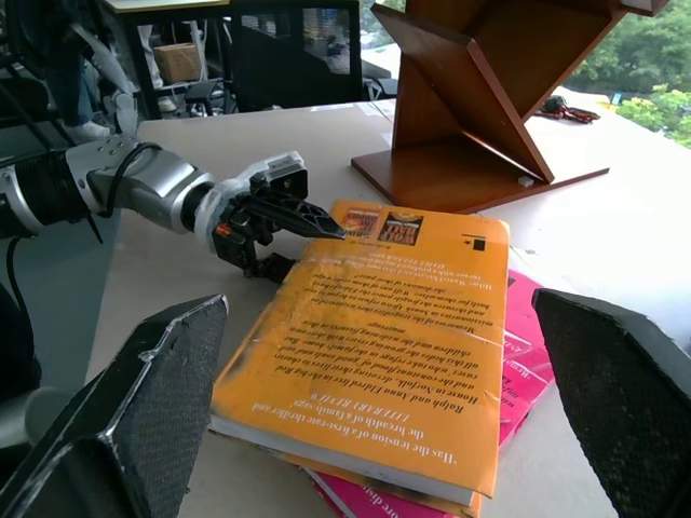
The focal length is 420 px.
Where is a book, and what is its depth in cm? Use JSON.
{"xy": [365, 372], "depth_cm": 22.0}
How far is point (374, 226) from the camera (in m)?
0.323
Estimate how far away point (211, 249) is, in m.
0.328
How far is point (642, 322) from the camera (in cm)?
7.1
